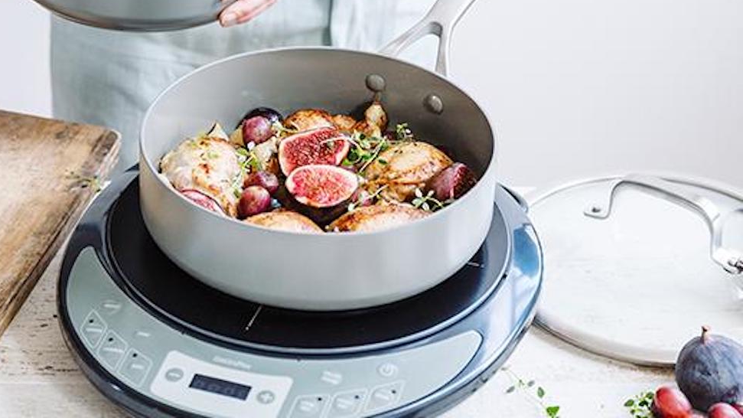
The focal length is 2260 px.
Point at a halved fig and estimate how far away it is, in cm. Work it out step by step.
Position in the image: (312, 148)
Opposite edges: (278, 156), (347, 142)
Size in the image = sqrt((347 - 278)^2 + (156 - 142)^2) = 70 px
Real size ≈ 4.8 cm
Distance = focal length * real size / size in the image = 2260 * 4.8 / 70 = 155.0 cm
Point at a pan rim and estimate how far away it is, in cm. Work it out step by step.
Position in the image: (322, 233)
Opposite edges: (141, 133), (496, 150)
Size in the image = sqrt((496 - 141)^2 + (150 - 133)^2) = 355 px
Real size ≈ 22.8 cm
Distance = focal length * real size / size in the image = 2260 * 22.8 / 355 = 145.1 cm
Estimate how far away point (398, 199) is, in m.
1.507
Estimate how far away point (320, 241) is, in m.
1.378
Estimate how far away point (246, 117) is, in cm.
159.3
